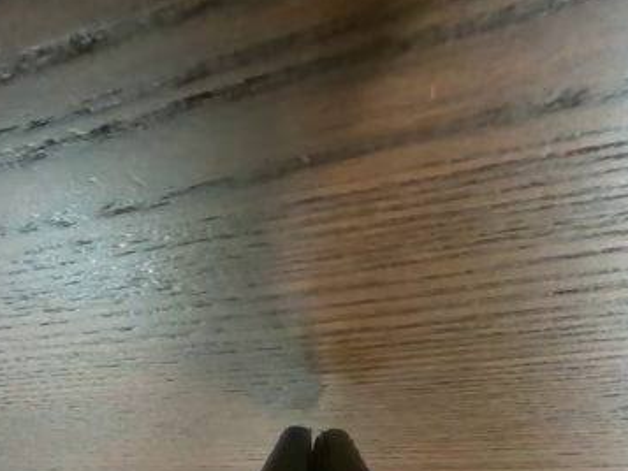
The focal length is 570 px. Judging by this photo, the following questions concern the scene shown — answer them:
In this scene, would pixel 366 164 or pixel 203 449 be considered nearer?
pixel 366 164

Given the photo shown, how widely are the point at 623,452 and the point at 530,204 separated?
59mm

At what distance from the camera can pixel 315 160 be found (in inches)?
2.54

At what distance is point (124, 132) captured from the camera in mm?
66

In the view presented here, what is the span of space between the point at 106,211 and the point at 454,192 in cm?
4.5

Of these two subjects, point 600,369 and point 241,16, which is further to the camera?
point 600,369

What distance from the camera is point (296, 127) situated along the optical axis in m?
0.06

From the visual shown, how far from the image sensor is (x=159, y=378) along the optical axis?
0.336ft

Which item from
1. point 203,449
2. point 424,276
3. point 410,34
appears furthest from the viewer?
point 203,449

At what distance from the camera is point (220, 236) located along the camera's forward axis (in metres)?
0.07

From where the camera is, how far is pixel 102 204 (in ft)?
0.24

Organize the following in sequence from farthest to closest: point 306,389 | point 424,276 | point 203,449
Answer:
point 203,449 > point 306,389 > point 424,276

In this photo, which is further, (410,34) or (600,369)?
(600,369)

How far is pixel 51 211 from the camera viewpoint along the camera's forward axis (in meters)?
0.08

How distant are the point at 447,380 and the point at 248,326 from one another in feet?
0.11

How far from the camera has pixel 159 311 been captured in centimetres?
8.9

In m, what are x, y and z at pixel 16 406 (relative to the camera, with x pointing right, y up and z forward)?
(-0.063, -0.036, 0.120)

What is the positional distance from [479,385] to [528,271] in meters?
0.03

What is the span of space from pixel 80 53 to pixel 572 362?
2.97 inches

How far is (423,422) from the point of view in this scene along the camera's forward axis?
0.10 m

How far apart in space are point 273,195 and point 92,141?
2.2 centimetres

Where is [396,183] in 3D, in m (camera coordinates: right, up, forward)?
(0.009, 0.006, 0.065)

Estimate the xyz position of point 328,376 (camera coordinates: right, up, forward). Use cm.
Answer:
(0.2, -2.3, 9.4)
